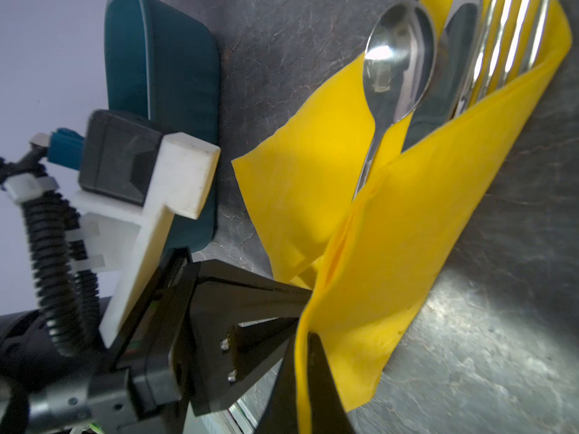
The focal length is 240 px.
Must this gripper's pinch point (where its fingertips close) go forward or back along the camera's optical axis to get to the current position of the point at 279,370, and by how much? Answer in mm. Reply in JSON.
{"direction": "back", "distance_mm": 25}

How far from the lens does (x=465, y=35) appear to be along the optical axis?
93 millimetres

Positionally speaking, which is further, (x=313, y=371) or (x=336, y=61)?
(x=336, y=61)

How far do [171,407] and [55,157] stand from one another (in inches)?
4.35

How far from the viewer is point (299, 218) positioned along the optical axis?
7.02 inches

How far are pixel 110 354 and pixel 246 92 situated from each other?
0.620 ft

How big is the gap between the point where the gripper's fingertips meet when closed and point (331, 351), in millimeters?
22

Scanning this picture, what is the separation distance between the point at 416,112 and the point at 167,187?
11.6 centimetres

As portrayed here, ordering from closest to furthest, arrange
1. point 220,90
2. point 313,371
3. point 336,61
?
point 313,371, point 336,61, point 220,90

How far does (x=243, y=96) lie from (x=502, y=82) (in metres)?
0.183

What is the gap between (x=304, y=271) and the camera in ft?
0.583

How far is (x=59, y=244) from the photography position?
9.7 cm

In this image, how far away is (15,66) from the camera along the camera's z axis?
1.466 feet

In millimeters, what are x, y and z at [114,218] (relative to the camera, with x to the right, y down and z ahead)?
(-74, 1, 109)

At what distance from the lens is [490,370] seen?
0.348ft

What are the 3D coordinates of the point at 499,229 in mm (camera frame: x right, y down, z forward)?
(87, 5, 96)

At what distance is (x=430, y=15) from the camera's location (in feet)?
0.312

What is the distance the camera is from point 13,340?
0.125 m

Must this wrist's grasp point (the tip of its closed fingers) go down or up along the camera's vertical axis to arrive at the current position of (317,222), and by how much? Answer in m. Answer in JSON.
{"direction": "up", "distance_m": 0.044}

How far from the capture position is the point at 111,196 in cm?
10.1

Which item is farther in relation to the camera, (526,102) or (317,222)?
(317,222)

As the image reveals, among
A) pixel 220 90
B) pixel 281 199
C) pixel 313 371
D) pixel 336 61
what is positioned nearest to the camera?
pixel 313 371

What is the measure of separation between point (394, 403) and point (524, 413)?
0.063m

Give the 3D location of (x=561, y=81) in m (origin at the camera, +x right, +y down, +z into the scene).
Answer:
(0.095, -0.044, 0.078)

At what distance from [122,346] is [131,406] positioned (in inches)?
0.86

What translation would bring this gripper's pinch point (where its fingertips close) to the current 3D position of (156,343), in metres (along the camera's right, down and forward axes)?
(-0.059, 0.002, 0.011)

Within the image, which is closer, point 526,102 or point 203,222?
point 526,102
